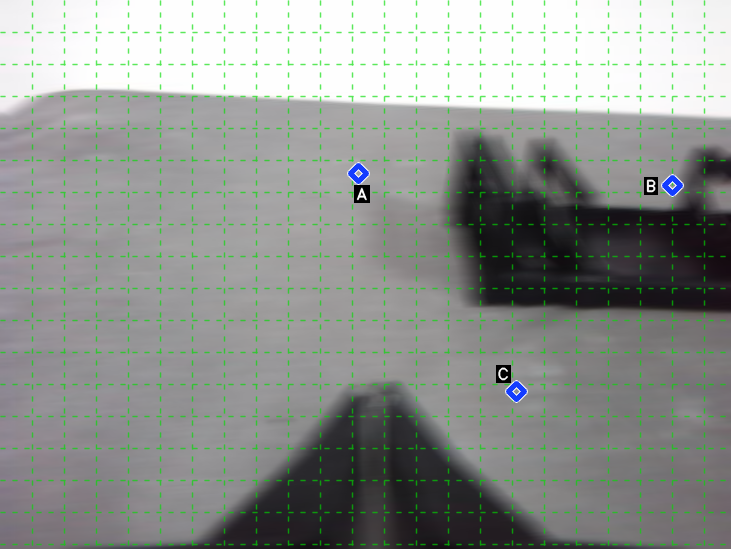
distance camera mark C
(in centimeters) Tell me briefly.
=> About 28.1 cm.
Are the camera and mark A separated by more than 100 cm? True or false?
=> false
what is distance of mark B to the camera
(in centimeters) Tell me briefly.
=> 52.3 cm.
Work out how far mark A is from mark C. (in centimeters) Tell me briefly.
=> Looks like 29.5 cm.
